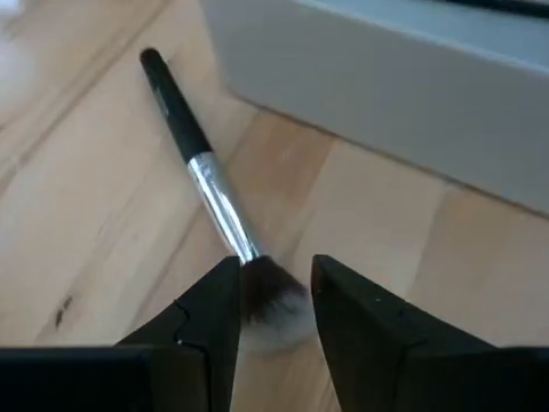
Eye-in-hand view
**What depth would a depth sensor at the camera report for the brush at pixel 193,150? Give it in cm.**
14.2 cm

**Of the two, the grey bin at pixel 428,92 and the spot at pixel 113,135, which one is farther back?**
The spot at pixel 113,135

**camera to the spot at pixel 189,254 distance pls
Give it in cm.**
13.0 cm

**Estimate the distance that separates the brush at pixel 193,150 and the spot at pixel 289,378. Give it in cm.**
8.8 cm

